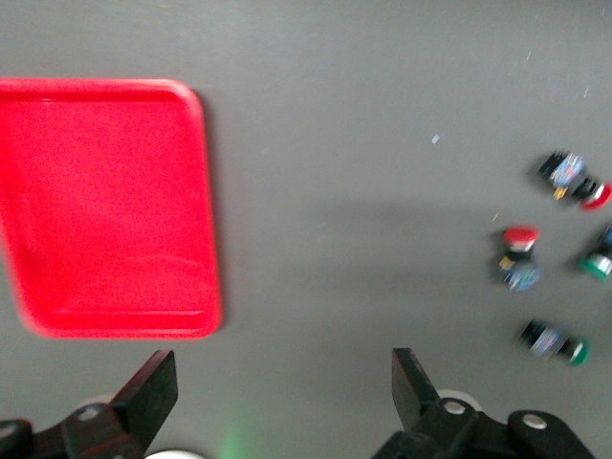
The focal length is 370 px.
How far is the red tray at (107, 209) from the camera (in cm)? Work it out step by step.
Real span ≈ 33.3 cm
Opposite edges: (110, 79), (110, 337)
Span in pixels = 337 − 79 = 258 px
Distance from the camera = focal length × real span ÷ span in pixels = 370 × 33.3 ÷ 258 = 47.8 cm
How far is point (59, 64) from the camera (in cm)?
41.9
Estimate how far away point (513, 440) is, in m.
0.095
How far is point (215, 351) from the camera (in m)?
0.548
